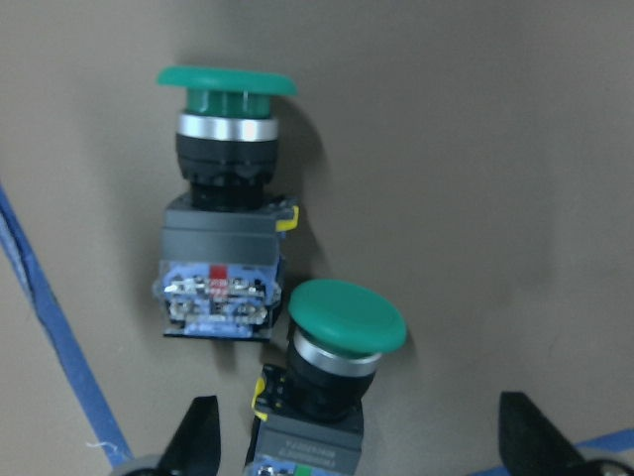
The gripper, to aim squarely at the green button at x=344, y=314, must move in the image up.
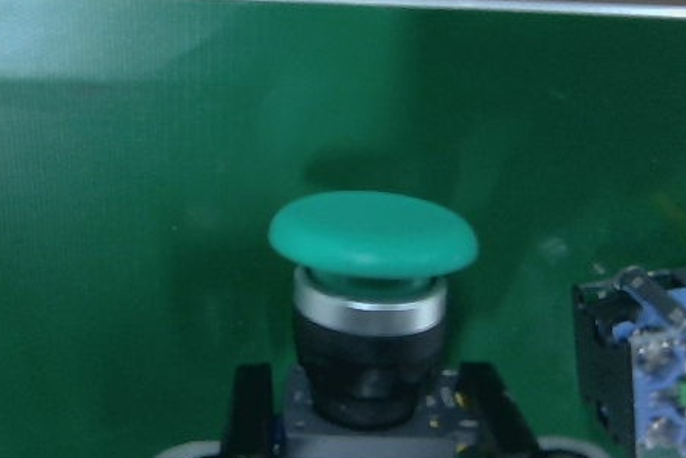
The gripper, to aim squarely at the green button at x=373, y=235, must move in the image up.
